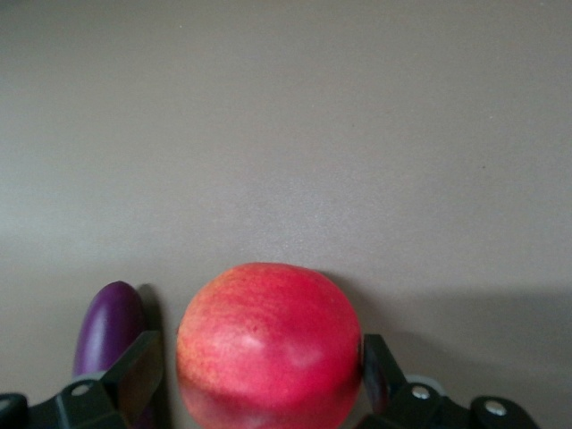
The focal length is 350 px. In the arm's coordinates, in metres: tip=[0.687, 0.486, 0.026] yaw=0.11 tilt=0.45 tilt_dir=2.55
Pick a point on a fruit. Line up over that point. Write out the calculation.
Fruit: at (269, 344)
Spot straight below the gripper: (265, 341)
Error right in the picture ≈ 0.019 m
Error up in the picture ≈ 0.007 m
Picture right, in the arm's axes = (cos(yaw), sin(yaw)) = (cos(0.11), sin(0.11)) = (0.994, 0.110)
Picture up, in the arm's axes = (-sin(yaw), cos(yaw)) = (-0.110, 0.994)
Move = error right × picture right + error up × picture up = 0.019 × (0.994, 0.110) + 0.007 × (-0.110, 0.994) = (0.018, 0.009) m
Goal = tip + move = (0.687, 0.486) + (0.018, 0.009) = (0.705, 0.495) m
Length of the move = √(0.018² + 0.009²) = 0.02012 m
Lined up to begin with (within 0.02 m)? 0.02012 ≥ 0.02, so no
